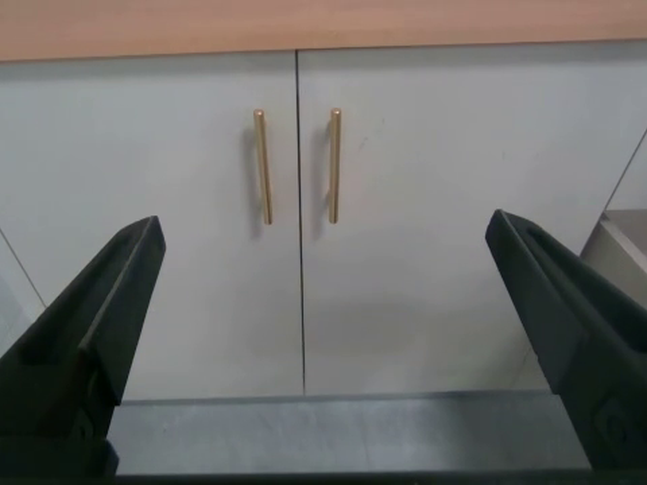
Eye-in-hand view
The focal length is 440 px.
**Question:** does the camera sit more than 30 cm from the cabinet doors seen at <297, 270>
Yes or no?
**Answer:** Yes

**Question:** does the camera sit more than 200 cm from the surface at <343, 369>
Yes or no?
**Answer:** No

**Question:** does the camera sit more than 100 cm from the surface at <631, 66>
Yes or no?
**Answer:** No

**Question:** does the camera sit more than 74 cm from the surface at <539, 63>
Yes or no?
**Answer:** No

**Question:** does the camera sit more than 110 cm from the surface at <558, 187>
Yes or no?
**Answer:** No

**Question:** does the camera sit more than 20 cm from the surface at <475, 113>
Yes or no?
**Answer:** Yes

